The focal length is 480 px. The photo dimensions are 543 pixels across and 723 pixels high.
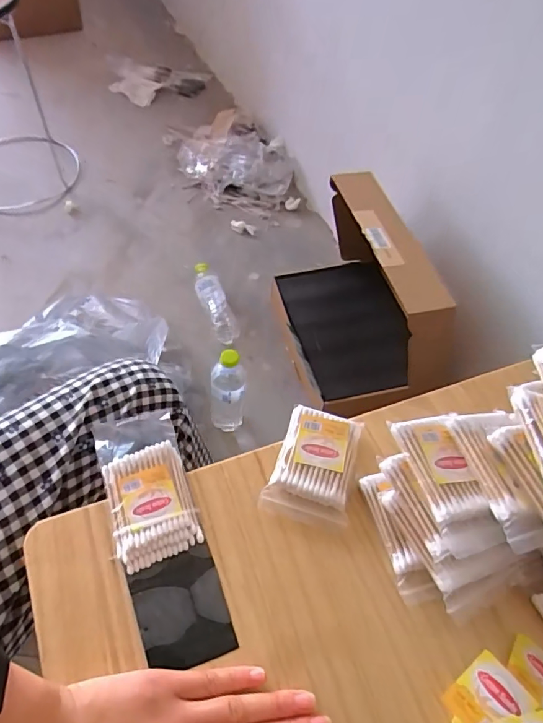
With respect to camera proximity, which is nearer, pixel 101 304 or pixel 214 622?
pixel 214 622

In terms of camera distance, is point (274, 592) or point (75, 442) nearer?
point (274, 592)

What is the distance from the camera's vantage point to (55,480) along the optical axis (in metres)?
0.385

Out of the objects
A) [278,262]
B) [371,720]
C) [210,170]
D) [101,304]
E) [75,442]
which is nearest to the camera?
[371,720]

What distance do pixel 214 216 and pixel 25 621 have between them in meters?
1.178

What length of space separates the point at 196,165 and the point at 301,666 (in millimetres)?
1369

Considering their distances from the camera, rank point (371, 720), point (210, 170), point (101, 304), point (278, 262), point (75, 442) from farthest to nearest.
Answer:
point (210, 170), point (278, 262), point (101, 304), point (75, 442), point (371, 720)

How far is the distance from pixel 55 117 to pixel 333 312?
116.3 cm

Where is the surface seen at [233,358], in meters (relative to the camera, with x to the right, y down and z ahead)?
(-0.070, -0.002, 0.805)

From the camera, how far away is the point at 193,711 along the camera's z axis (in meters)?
0.266

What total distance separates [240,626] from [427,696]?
0.126 m

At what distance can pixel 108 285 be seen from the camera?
120.1 cm

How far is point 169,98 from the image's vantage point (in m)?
1.629

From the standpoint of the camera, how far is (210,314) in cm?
110.0

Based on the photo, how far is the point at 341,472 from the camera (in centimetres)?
36.9

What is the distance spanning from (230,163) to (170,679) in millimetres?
1344

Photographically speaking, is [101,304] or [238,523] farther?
[101,304]

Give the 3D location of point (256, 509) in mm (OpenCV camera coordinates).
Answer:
(-13, 114, 353)

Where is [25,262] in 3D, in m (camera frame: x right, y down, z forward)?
(-0.650, -0.255, 1.209)

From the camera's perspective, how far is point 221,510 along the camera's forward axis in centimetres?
35.3

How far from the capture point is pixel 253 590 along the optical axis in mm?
328

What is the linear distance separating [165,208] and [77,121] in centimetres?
51.6

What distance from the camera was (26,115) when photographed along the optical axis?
1.501 meters
